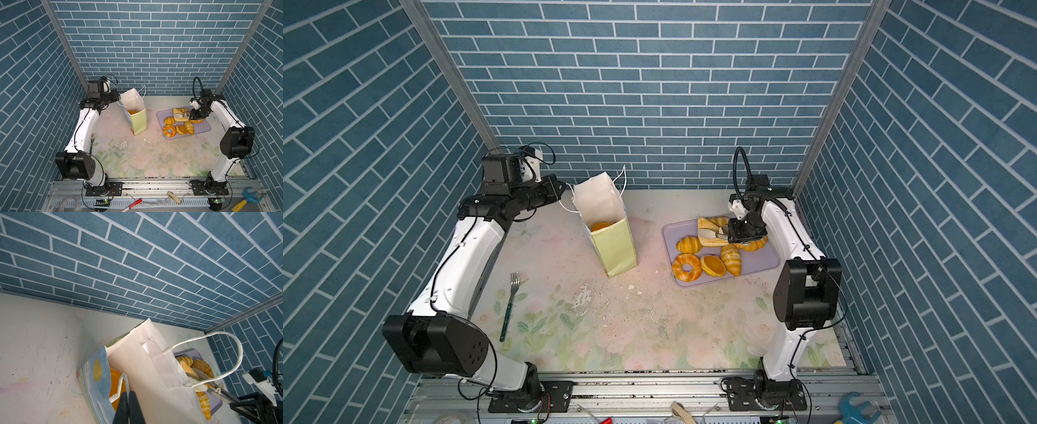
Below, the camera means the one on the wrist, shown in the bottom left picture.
pixel (31, 246) z distance from camera: 0.289 m
depth to pixel (124, 415): 0.064 m
pixel (230, 258) depth from viewpoint: 0.435 m
